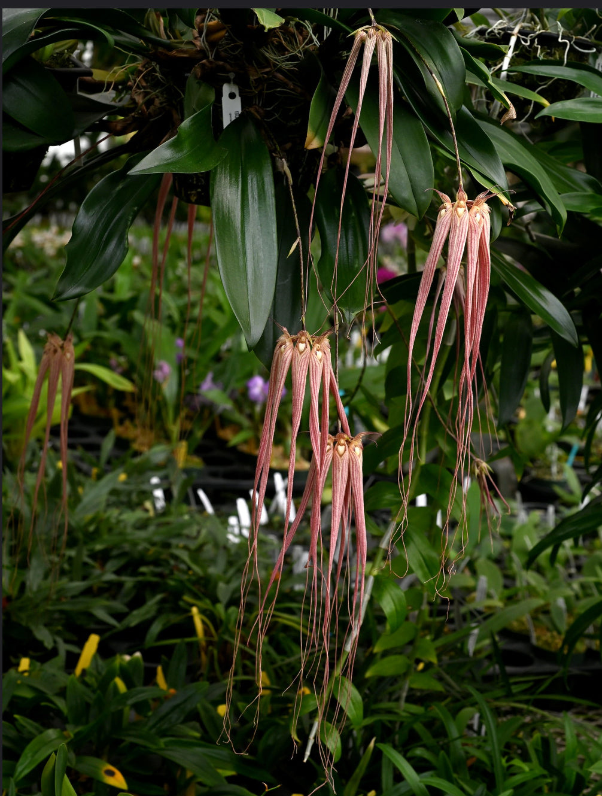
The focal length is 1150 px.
For the glossy leaf at 245,226, the width is 4.5 centimeters.
The true width of the plastic plant tag at 230,102 is 1.4 centimeters.
At its longest, the glossy leaf at 245,226 measures roughly 16.7 centimeters.
